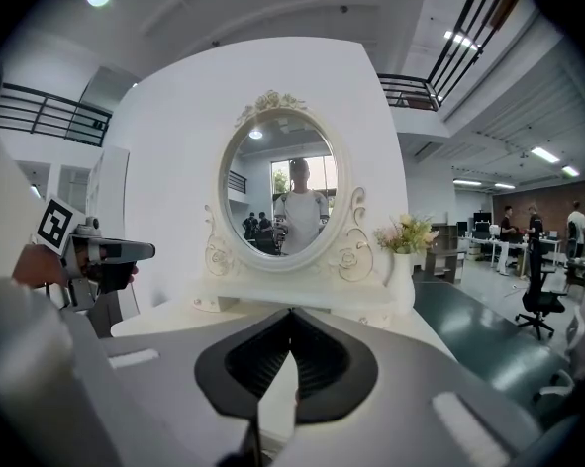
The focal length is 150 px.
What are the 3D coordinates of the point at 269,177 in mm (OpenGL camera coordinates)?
(-91, 225, -580)

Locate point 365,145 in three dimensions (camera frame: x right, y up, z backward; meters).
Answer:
(0.258, 0.310, -0.457)

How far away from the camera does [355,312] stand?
0.355m

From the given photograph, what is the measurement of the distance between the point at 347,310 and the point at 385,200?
14.72 inches

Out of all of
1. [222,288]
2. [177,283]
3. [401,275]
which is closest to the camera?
[401,275]

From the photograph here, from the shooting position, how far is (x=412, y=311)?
1.232 ft

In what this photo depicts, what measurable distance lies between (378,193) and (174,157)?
94.7cm

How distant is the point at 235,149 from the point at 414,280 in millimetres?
3273

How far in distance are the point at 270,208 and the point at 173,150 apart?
635mm

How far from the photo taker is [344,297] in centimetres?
40.2

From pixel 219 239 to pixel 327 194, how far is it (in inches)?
18.14

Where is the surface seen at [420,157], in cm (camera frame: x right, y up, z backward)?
(272.9, 163.9, -244.7)

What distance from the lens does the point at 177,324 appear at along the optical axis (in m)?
0.386

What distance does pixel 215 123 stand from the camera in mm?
563

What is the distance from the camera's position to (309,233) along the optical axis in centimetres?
53.3

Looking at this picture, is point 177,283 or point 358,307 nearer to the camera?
point 358,307

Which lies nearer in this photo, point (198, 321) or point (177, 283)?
point (198, 321)

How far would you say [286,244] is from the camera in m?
0.560

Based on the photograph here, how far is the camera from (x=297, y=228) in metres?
0.551

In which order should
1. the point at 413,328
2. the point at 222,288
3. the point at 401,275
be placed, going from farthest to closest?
the point at 222,288
the point at 401,275
the point at 413,328

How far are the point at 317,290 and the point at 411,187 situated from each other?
137.74 inches

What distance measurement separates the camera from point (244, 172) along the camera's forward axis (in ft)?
1.950

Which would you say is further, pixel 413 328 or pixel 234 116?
pixel 234 116
